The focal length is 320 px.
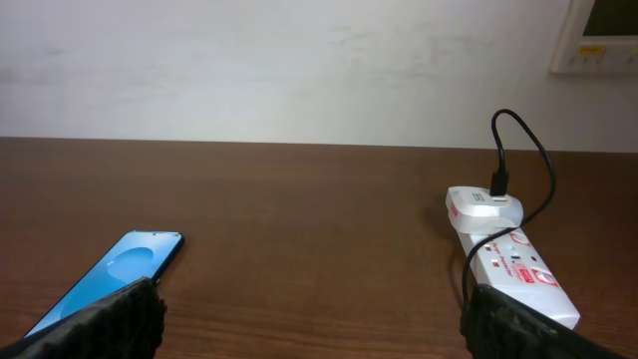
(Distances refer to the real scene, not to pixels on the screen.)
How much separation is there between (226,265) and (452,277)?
0.236m

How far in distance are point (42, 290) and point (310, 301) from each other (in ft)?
0.882

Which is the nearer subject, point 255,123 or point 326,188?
point 326,188

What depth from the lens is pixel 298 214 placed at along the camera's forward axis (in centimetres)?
42.9

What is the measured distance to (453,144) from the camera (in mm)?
611

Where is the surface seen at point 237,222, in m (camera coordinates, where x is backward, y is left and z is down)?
(-0.414, 0.100, 0.057)

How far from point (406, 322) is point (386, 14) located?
454 mm

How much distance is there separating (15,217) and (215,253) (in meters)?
0.298

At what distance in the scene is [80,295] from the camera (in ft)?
1.000

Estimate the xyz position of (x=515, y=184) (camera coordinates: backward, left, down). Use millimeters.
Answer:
(-491, -305, 10)

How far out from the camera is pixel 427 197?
46.2cm

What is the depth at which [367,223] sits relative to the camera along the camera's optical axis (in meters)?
0.409

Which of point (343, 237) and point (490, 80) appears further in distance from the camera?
point (490, 80)

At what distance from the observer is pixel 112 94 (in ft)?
2.058

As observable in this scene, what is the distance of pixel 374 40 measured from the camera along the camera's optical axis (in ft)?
1.758

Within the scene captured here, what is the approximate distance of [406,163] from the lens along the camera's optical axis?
22.01 inches

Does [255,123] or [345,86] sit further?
[255,123]

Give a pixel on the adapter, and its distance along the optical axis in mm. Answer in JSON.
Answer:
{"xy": [485, 205], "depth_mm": 341}
